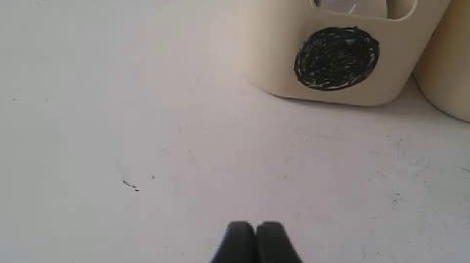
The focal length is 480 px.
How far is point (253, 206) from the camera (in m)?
0.32
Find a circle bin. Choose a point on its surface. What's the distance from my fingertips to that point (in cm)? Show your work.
Where the fingertips would meet: pixel (255, 257), depth ≈ 12.0 cm
Circle bin: pixel (310, 51), depth ≈ 38.1 cm
Ahead = object depth - fingertip depth = 38.1 - 12.0 = 26.1 cm
Right of the fingertips ≈ 4.7 cm
Down from the fingertips ≈ -9.2 cm
Straight-line distance = √(ahead² + right² + down²) = √(26.1² + 4.7² + (-9.2)²) = 28.1 cm
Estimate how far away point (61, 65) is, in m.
0.41
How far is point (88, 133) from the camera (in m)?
0.34
